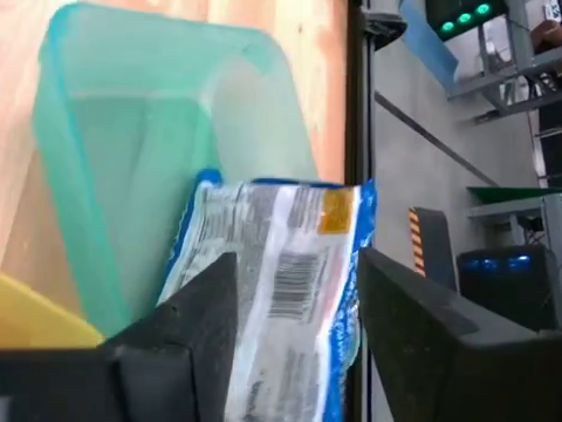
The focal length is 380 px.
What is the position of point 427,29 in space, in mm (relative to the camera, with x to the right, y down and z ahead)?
(961, -1189, 2556)

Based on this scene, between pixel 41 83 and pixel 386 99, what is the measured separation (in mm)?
1996

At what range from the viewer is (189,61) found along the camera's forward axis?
244mm

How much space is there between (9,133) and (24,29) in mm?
55

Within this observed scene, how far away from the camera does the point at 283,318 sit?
0.160m

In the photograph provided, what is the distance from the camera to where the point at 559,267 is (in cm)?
184.2

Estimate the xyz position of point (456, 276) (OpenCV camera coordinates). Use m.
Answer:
(0.977, 0.364, 2.191)

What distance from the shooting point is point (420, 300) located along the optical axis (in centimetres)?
7.6

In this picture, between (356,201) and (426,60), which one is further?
(426,60)

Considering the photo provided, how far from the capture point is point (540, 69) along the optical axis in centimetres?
246.4

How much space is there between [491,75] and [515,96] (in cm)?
40.1

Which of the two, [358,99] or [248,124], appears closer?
[248,124]

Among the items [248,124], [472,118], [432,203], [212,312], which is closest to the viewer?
[212,312]

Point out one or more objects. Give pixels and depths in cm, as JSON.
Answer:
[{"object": "blue packet", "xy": [285, 281], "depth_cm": 16.8}, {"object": "teal container", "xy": [132, 176], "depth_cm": 20.4}]

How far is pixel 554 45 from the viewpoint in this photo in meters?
2.505

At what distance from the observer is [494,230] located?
2.417 m

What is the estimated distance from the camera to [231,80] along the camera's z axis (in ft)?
0.884

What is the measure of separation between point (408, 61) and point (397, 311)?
245.7 centimetres
